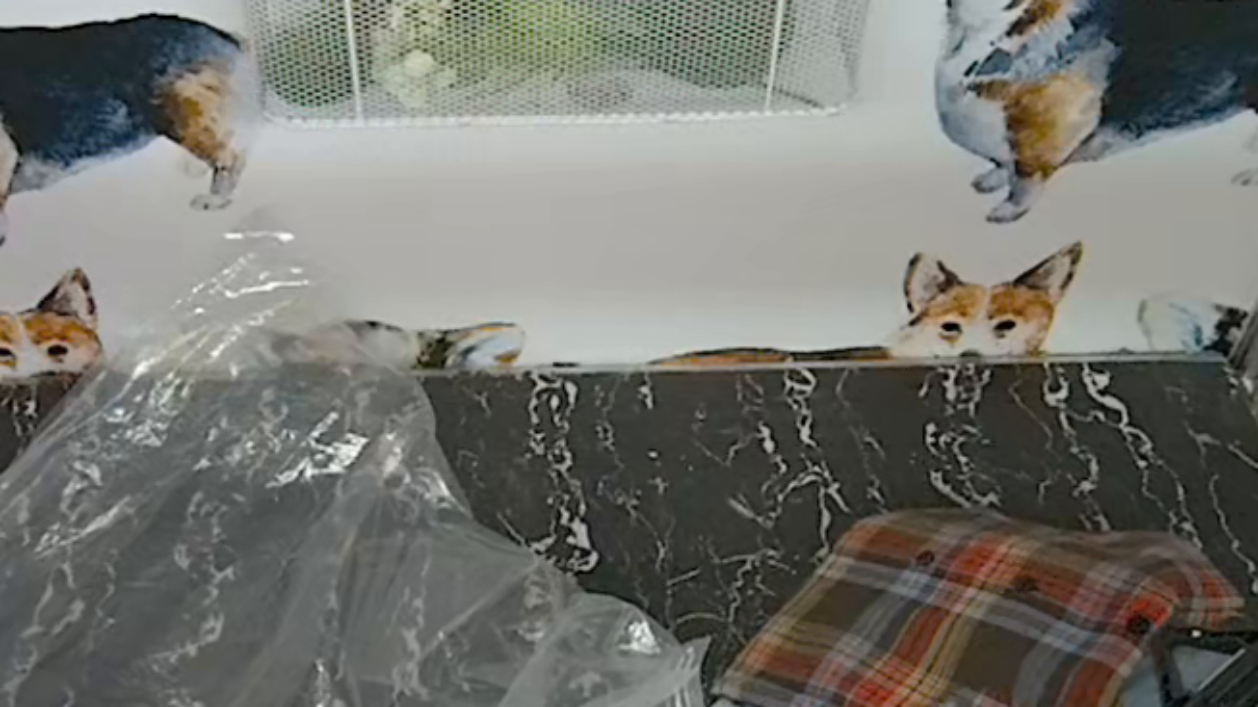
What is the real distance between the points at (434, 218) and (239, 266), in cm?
15.8
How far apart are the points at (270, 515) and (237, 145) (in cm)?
29.0
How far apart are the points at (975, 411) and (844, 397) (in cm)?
11.0
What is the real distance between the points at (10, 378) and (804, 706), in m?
0.759
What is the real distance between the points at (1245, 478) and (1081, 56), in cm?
37.1
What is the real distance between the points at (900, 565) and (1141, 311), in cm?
46.4
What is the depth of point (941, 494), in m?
1.159
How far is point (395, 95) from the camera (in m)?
0.920
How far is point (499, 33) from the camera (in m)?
0.879
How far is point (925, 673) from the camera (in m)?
0.899
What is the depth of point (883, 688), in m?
0.899
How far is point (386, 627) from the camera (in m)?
1.078
